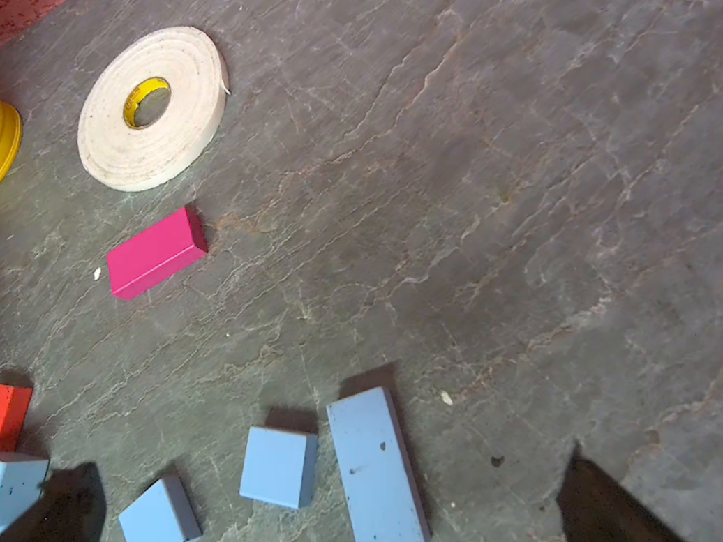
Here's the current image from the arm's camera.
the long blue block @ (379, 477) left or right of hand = Right.
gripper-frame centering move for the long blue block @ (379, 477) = Right: 2.2 cm, down: 9.0 cm.
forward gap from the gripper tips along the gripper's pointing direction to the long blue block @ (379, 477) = 7.2 cm.
